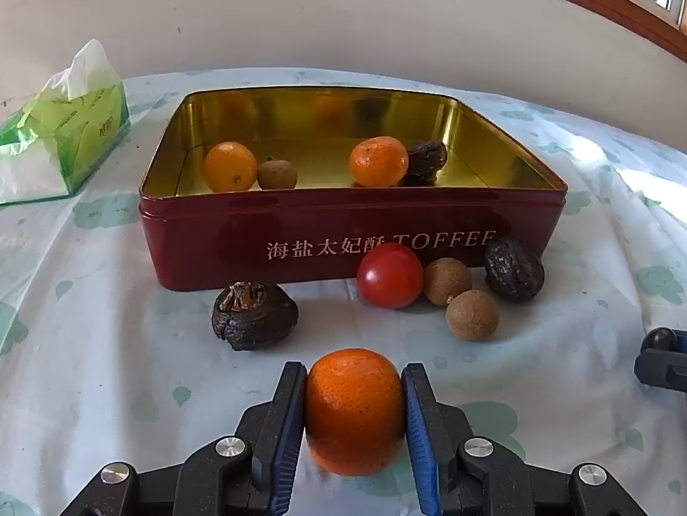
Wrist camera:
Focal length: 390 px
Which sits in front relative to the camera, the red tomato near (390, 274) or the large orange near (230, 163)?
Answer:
the red tomato
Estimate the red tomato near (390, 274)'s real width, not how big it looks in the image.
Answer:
1.2 inches
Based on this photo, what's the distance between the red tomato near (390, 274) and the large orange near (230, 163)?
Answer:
4.9 inches
